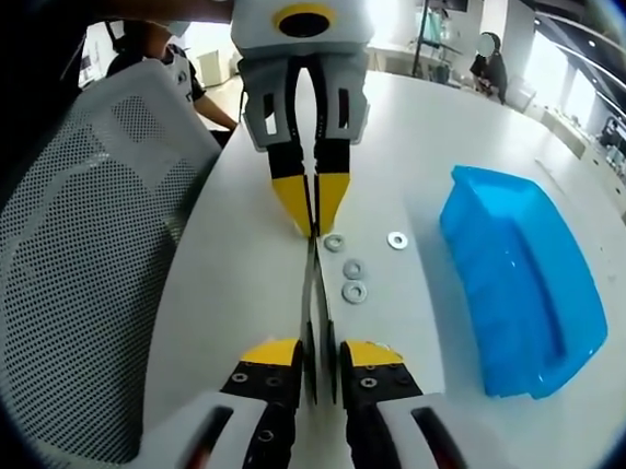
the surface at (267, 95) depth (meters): 0.12
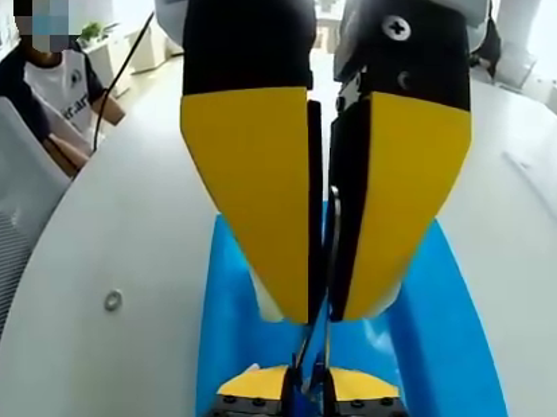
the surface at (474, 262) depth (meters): 0.18
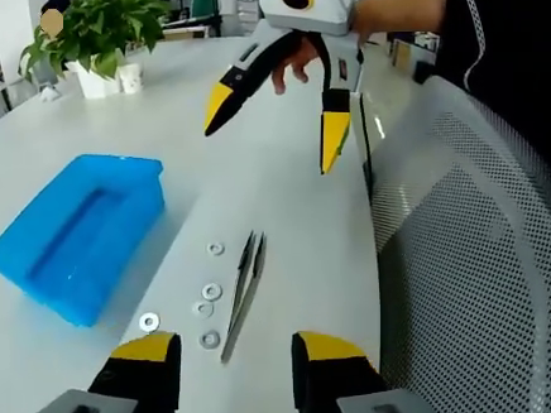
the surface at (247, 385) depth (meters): 0.15
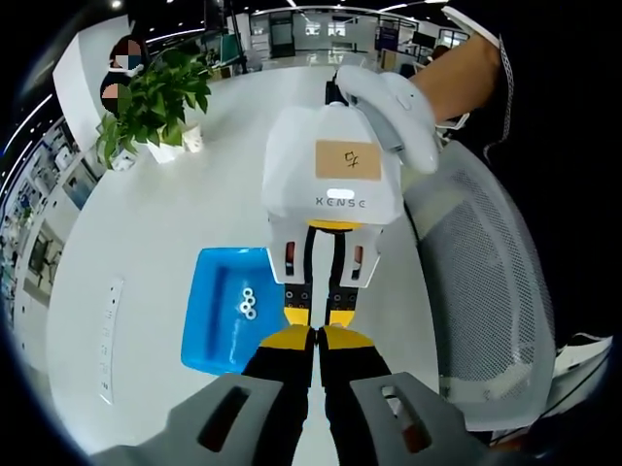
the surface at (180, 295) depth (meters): 0.27
